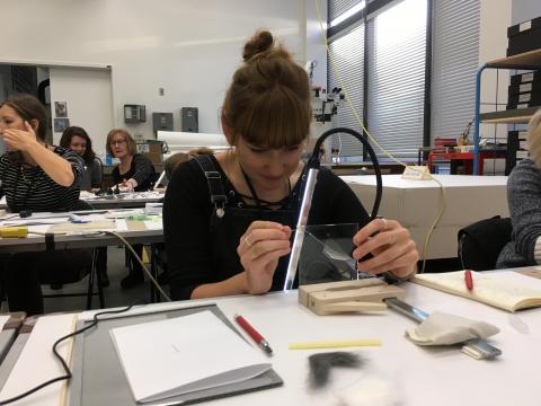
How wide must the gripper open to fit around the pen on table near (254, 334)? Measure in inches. 0.5 inches.
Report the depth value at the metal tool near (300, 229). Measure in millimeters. 1161 millimeters.
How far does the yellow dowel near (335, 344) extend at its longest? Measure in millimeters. 134 millimeters.
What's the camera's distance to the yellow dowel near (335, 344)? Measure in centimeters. 96.8 centimeters.
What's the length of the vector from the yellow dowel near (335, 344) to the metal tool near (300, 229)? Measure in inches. 10.1 inches.
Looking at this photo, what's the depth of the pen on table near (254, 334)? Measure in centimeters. 99.3 centimeters.
